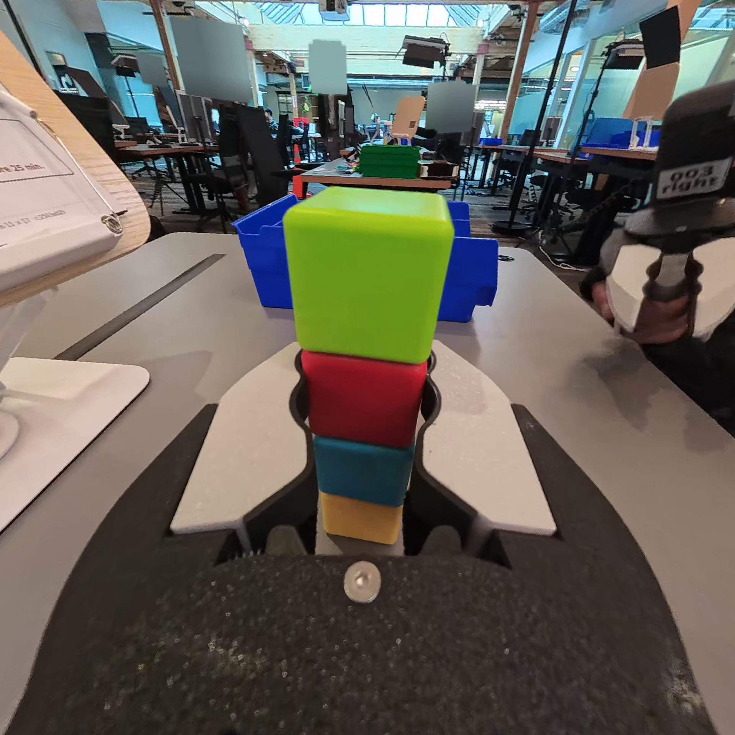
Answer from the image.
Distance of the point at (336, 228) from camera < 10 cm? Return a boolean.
true
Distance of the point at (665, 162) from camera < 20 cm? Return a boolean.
false
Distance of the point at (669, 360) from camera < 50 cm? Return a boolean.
true
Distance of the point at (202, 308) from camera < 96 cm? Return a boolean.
true
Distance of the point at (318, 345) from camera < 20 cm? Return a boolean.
true
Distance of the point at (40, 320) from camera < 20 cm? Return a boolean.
false
